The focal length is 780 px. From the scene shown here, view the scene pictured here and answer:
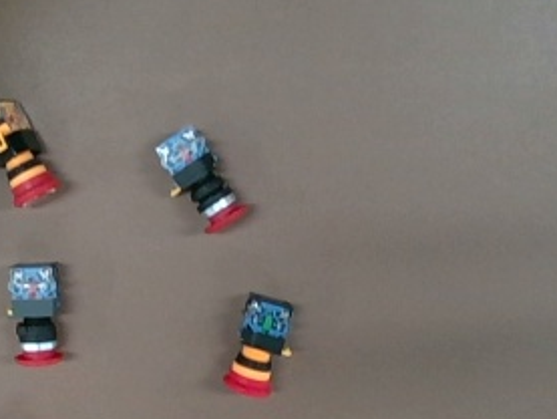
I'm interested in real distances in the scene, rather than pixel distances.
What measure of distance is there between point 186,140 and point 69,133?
0.093 meters

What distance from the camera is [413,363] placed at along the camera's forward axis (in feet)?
2.093

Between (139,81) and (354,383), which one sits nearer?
(139,81)

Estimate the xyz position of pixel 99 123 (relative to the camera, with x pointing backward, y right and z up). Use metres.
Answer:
(-0.590, -0.137, 0.065)

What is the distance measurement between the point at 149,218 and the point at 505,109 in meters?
0.284

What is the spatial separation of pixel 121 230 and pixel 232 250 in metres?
0.088

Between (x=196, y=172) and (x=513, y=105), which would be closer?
(x=196, y=172)

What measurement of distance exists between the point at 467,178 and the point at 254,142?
0.167 metres

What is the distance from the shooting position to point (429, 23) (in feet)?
2.017

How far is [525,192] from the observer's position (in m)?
0.636

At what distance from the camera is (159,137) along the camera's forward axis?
0.596m

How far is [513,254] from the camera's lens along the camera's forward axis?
0.640 meters

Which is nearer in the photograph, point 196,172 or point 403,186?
point 196,172

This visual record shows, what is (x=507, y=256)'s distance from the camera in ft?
2.097

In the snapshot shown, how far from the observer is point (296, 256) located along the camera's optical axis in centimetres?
61.8

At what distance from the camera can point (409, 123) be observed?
24.40 inches

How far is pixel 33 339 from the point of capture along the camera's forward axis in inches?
22.56

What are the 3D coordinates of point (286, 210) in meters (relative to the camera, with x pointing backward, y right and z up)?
(-0.614, 0.005, -0.002)

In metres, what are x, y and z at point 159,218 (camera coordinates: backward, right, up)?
(-0.602, -0.093, -0.007)

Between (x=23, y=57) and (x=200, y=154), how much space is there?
0.503 feet

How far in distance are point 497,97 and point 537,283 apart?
0.488 ft
